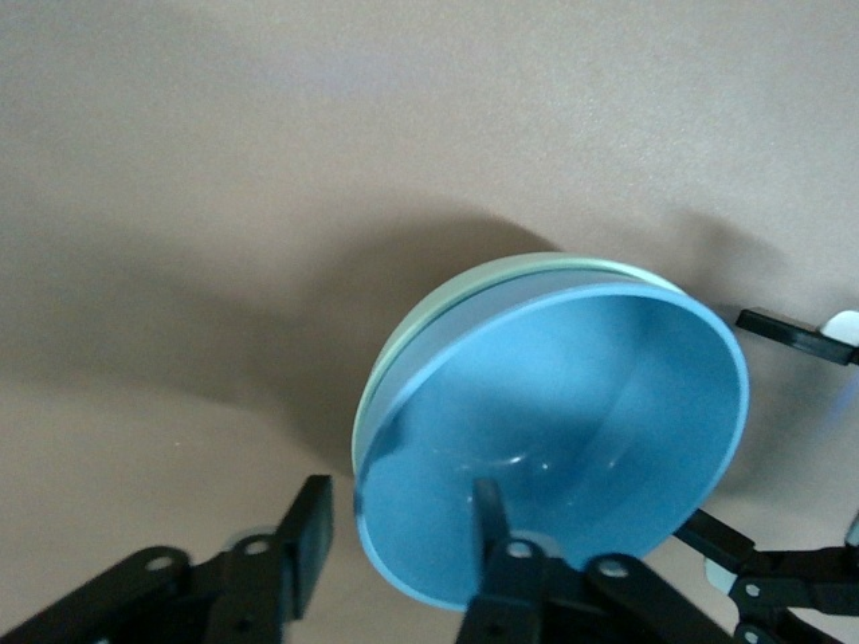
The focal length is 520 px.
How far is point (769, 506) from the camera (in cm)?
29.4
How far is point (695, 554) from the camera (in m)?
0.302
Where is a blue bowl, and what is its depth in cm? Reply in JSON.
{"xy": [583, 385], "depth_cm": 21.9}
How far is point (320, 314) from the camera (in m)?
0.209
